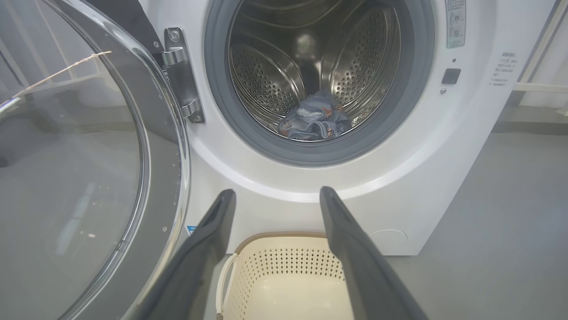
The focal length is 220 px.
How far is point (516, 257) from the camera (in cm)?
54.7
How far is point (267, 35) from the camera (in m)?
0.569
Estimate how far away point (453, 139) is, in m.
0.360
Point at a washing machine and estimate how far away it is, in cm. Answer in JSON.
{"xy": [143, 131], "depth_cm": 24.5}
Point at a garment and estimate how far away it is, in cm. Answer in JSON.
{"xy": [316, 121], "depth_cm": 47.8}
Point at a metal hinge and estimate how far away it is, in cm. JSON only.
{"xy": [176, 69], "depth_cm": 31.4}
